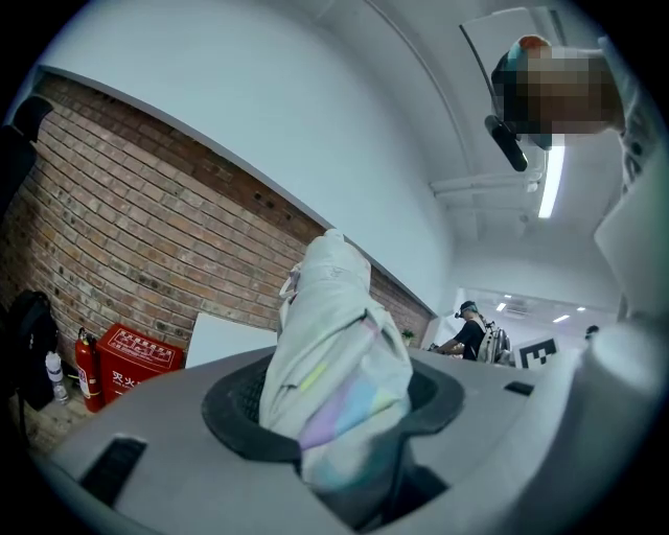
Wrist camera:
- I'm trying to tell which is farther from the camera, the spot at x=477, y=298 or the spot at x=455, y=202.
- the spot at x=477, y=298
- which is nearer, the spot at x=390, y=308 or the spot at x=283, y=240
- the spot at x=283, y=240
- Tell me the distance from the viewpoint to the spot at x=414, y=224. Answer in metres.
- 1.5 metres
